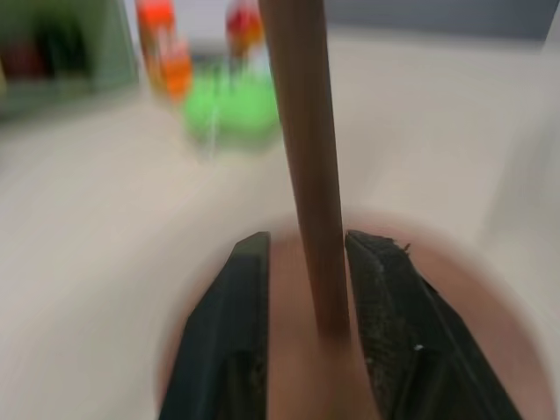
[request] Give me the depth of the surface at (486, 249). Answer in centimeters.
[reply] 22.3 cm, roughly.
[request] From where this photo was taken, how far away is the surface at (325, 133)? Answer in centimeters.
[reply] That's 7.7 cm.
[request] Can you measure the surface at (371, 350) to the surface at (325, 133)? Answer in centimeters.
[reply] The distance is about 4.9 cm.
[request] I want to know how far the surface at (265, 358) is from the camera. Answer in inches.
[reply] Roughly 2.5 in.
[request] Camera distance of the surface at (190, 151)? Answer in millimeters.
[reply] Roughly 355 mm.
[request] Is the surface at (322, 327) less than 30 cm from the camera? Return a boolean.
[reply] true
